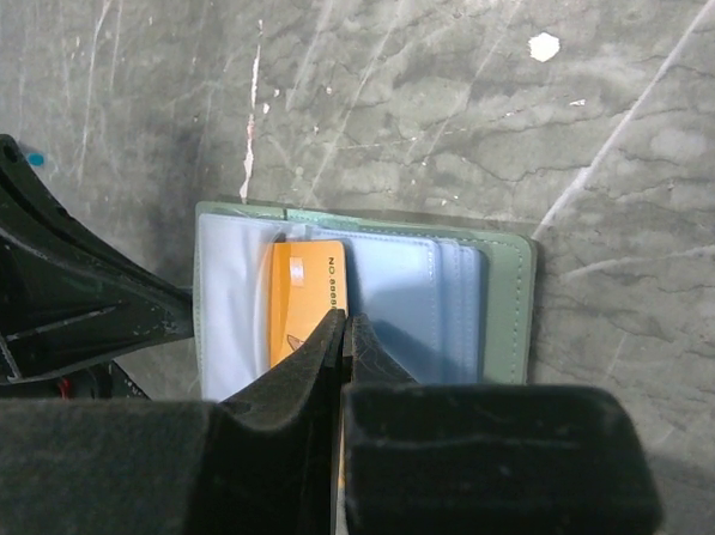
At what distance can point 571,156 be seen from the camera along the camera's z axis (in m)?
0.12

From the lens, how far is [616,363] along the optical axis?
0.12m

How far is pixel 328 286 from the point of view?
0.535 ft

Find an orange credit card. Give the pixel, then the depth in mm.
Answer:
[303, 295], 173 mm

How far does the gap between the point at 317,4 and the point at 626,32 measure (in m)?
0.10

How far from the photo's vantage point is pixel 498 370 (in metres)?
0.13

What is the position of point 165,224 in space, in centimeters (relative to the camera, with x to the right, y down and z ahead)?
(-10.5, -2.4, 25.9)

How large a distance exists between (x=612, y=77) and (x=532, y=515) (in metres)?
0.11

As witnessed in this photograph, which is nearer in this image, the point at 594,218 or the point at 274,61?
the point at 594,218

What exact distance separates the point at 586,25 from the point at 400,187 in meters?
0.07

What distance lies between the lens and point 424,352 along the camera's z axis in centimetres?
14.1

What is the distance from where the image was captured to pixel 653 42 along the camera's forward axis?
101 mm

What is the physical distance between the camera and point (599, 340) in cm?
11.7

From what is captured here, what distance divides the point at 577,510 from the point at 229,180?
0.20 meters

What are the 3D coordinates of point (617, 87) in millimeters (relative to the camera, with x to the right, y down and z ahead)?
(60, -42, 107)

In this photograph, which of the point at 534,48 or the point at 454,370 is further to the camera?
the point at 454,370

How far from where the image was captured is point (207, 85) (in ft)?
0.70

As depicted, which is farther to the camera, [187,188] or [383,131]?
[187,188]
